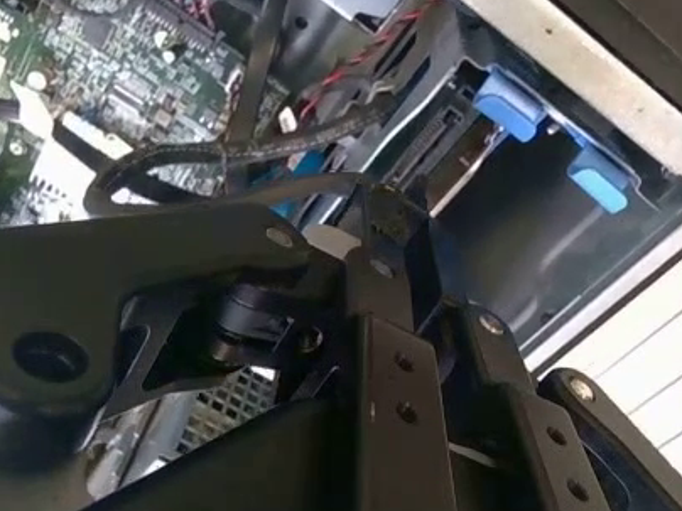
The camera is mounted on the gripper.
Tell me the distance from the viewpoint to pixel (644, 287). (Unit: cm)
About 17.2 centimetres.
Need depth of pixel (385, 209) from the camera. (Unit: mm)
About 144 millimetres.
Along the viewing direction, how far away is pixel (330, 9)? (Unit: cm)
About 29.6 centimetres.
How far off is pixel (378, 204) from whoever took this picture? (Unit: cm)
About 14.5 centimetres.
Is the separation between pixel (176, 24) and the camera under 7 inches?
Nope.
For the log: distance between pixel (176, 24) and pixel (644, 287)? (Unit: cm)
About 22.0 centimetres.
